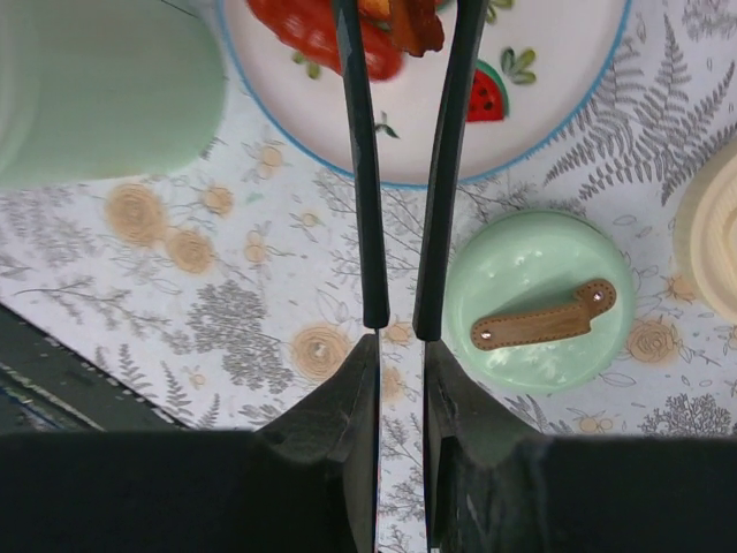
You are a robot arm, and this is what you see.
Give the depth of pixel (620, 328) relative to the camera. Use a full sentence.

The range from the camera to pixel (620, 328) is 0.267 meters.

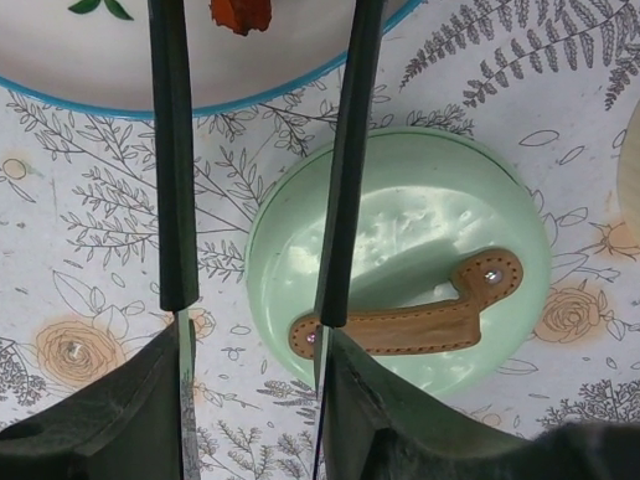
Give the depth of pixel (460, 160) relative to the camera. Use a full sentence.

The range from the camera to pixel (460, 160) is 0.177 meters.

